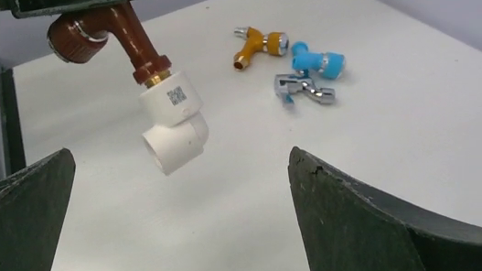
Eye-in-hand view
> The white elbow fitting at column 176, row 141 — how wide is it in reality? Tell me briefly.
Something like 1.7 in.
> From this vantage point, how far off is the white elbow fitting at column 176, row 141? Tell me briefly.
About 9.3 in.
